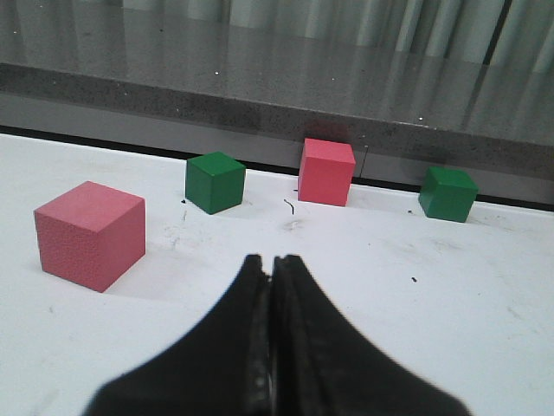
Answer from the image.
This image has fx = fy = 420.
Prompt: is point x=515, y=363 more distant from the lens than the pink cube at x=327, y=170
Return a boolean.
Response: False

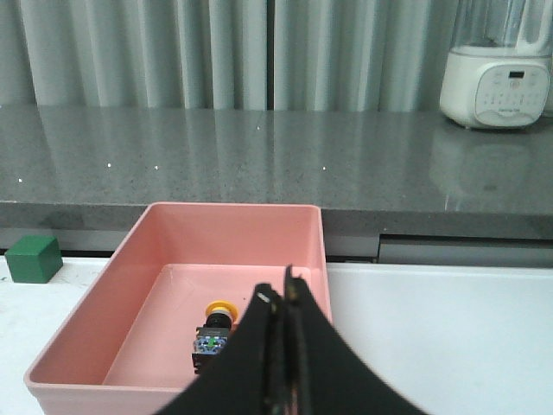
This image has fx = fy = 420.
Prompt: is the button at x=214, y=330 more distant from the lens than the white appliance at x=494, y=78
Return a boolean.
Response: False

